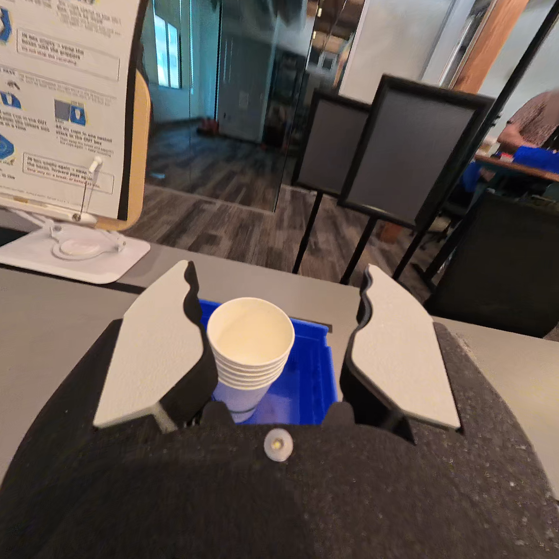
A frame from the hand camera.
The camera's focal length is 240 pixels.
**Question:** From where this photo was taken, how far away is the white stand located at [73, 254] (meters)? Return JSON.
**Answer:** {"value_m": 0.479}

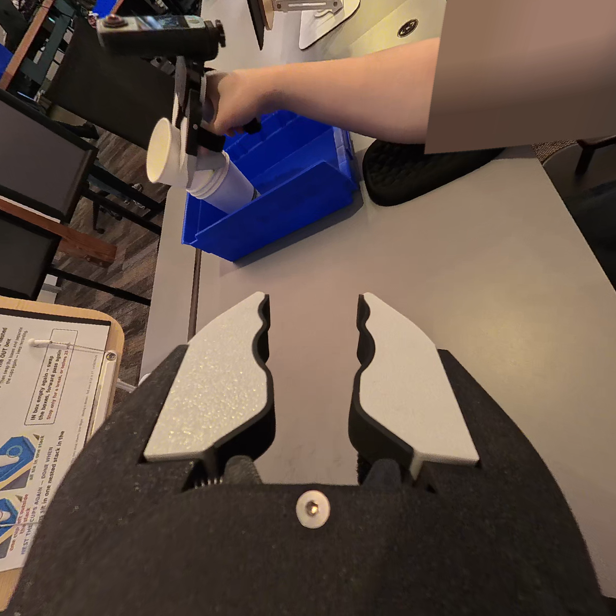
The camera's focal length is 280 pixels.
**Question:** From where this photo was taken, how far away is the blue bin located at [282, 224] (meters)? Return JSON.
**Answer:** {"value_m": 0.467}

